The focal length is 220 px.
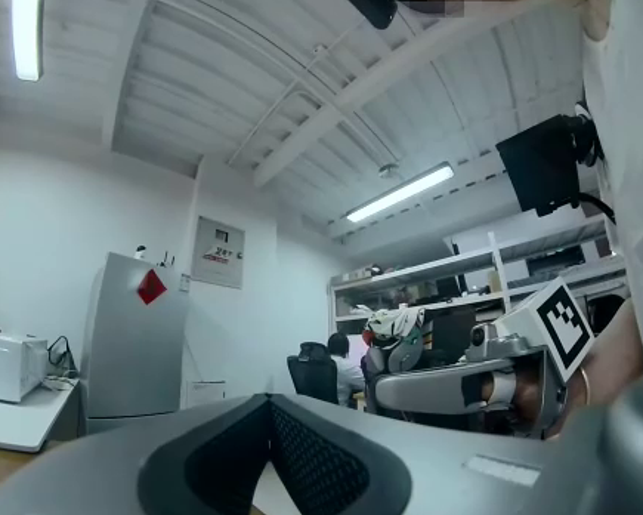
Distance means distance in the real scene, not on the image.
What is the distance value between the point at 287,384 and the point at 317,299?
120.1 centimetres

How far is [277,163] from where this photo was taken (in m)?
2.17

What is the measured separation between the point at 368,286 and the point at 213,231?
202.1cm

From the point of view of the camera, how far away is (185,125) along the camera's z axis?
1681 mm

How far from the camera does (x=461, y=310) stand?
84.87 inches

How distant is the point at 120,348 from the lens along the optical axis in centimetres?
74.6

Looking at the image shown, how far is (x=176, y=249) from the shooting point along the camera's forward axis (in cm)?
170.7

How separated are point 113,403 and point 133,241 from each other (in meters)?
1.30

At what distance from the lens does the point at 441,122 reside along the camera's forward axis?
1988 millimetres

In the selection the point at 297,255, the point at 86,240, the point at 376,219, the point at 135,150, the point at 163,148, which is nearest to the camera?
the point at 86,240

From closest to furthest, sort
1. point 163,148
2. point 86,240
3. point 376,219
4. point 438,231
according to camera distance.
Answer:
1. point 86,240
2. point 163,148
3. point 438,231
4. point 376,219

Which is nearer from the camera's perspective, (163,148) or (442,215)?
(163,148)

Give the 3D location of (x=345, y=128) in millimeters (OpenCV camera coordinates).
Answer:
(257, -1215, 2033)

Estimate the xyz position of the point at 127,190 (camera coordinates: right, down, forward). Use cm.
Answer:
(-165.3, -66.6, 149.1)

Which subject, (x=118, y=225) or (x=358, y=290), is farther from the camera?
(x=358, y=290)

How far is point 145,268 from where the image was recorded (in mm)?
973

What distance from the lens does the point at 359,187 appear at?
9.406 feet

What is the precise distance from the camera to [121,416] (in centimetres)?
63.5

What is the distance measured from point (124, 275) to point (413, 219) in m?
3.48

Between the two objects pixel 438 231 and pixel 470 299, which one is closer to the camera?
pixel 470 299

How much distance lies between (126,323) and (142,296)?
0.554 feet

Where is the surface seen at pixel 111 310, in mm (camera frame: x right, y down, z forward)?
(-1003, 231, 758)

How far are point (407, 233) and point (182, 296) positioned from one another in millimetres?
3106
